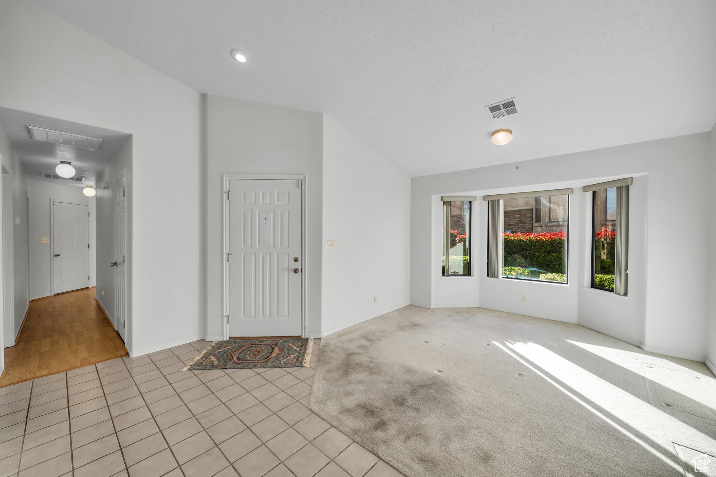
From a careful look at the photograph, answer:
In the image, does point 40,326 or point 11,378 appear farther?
point 40,326

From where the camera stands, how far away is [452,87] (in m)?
2.79

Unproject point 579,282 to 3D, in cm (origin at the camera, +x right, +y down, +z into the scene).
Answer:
(327, 64, 422)

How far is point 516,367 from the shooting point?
286cm

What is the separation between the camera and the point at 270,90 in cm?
320

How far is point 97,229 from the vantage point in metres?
5.07

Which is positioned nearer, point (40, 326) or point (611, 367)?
point (611, 367)

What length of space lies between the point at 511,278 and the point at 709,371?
2.30 metres

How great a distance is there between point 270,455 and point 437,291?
156 inches

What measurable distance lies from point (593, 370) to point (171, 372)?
4.08 meters

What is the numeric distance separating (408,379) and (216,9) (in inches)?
138

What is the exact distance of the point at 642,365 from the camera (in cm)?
294

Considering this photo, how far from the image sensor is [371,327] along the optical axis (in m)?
4.04

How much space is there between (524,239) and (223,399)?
471cm

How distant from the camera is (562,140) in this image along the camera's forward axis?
138 inches

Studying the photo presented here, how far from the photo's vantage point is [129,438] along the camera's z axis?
6.08 feet

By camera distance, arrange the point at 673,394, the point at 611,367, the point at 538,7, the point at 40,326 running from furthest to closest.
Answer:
the point at 40,326
the point at 611,367
the point at 673,394
the point at 538,7

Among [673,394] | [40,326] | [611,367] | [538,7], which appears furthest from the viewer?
[40,326]

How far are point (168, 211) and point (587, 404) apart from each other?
4380mm

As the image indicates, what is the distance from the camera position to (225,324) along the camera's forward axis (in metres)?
3.46

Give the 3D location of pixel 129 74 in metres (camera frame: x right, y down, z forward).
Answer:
(-2.36, -1.69, 2.94)

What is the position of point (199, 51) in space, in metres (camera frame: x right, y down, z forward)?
(-1.51, -1.78, 2.72)

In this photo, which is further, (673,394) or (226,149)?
(226,149)
